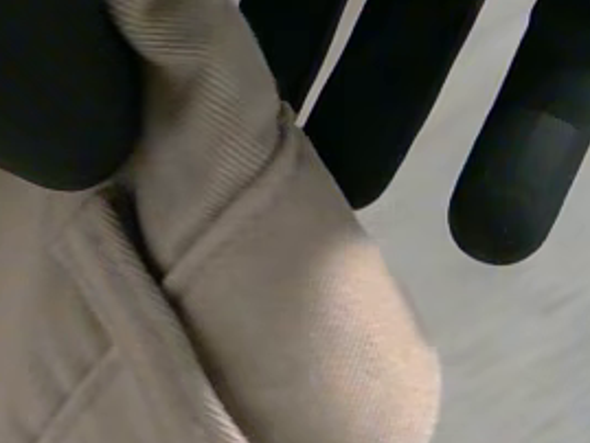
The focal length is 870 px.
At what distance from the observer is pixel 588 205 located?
521mm

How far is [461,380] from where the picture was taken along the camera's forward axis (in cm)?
50.6

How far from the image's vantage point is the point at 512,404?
0.50 meters

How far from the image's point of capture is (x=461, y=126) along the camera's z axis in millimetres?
536

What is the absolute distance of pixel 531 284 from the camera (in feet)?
1.69
